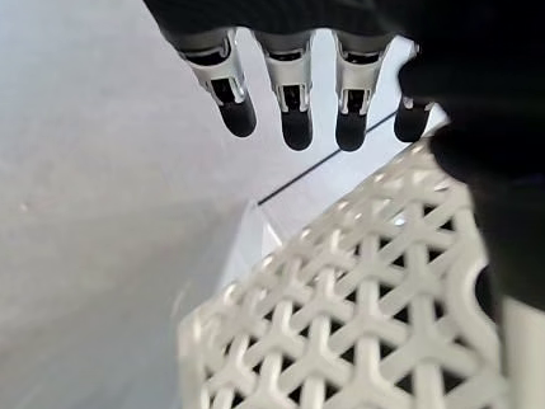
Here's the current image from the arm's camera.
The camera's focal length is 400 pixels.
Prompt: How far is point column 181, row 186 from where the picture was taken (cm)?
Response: 54.4 centimeters

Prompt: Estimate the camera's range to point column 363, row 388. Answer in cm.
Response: 13.0 centimeters

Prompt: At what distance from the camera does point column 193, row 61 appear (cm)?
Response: 13.7 centimeters

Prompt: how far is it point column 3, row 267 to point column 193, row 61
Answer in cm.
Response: 46.0 centimeters

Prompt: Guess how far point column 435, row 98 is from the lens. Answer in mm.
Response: 61 millimeters

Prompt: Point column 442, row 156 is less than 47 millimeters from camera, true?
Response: No

